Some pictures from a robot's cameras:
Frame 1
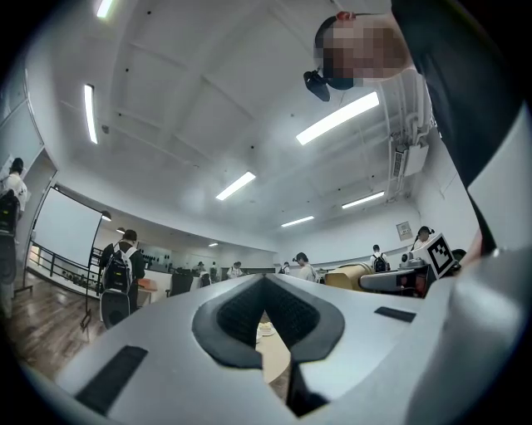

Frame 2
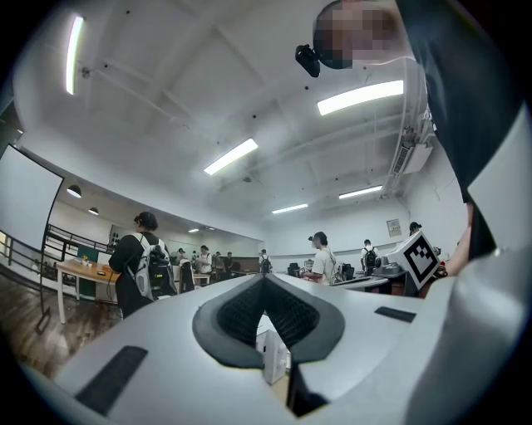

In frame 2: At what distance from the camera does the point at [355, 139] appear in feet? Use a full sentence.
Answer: The point at [355, 139] has a depth from the camera of 7.0 ft.
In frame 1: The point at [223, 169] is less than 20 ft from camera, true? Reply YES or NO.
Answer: YES
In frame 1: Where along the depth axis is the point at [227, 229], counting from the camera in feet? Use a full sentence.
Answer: In camera coordinates, the point at [227, 229] has a depth of 14.3 ft.
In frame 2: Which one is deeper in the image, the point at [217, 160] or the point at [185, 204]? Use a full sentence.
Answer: Between the point at [185, 204] and the point at [217, 160], the more distant from the lens is the point at [185, 204].
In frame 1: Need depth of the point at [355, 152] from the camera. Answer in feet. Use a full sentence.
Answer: The distance from the camera to the point at [355, 152] comes out to 8.0 ft.
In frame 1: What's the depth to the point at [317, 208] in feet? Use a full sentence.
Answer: The photo places the point at [317, 208] at a depth of 14.8 ft.
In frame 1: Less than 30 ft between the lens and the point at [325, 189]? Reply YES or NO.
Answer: YES
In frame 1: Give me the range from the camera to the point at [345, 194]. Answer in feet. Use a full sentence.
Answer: Looking through the camera, the point at [345, 194] is about 12.3 ft away.
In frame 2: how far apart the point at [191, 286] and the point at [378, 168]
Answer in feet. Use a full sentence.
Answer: A string stretched from the point at [191, 286] to the point at [378, 168] would measure 18.5 ft.
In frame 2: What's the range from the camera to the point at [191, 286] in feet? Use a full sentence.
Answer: Relative to the camera, the point at [191, 286] sits at a depth of 7.2 ft.
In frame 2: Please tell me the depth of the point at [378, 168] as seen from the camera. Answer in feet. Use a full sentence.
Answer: From the lens, the point at [378, 168] is about 9.3 ft away.
